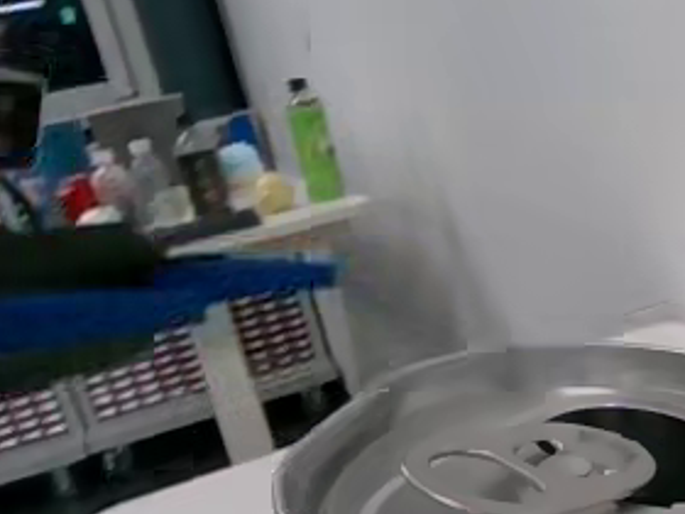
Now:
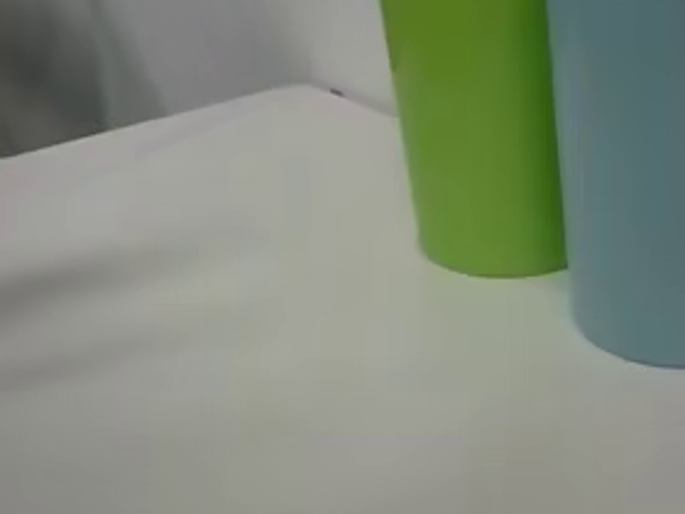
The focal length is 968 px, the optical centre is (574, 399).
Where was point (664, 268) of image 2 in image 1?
out of view
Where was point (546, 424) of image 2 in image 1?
out of view
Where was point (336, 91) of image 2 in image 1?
out of view
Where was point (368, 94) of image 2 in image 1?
out of view
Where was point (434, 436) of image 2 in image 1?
out of view
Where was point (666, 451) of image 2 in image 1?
out of view
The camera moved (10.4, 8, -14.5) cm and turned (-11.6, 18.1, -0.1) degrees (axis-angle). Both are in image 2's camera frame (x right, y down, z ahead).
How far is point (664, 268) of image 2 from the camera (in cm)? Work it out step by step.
Match in image 1: out of view, so can't triangulate
Estimated depth ≈ 53.8 cm
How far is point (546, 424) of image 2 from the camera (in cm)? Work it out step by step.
Match in image 1: out of view, so can't triangulate
Estimated depth ≈ 53.3 cm
